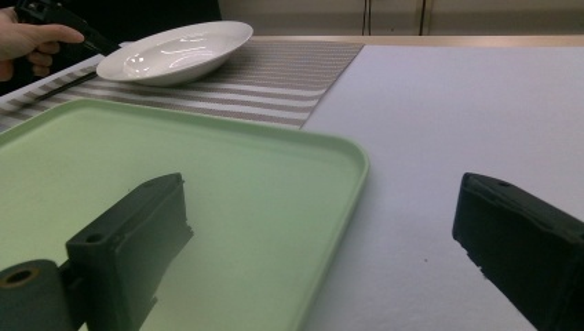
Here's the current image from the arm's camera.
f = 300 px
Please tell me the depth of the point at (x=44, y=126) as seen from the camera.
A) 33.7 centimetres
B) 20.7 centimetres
A)
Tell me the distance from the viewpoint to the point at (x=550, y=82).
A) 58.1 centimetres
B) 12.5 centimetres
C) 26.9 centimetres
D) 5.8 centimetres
C)
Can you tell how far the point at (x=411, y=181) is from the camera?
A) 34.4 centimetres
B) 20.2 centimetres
B)
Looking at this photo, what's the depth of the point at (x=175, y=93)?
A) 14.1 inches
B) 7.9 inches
A)
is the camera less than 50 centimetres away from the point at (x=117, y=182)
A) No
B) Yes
B)
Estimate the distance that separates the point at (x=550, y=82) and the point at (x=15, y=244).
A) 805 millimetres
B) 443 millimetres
B)
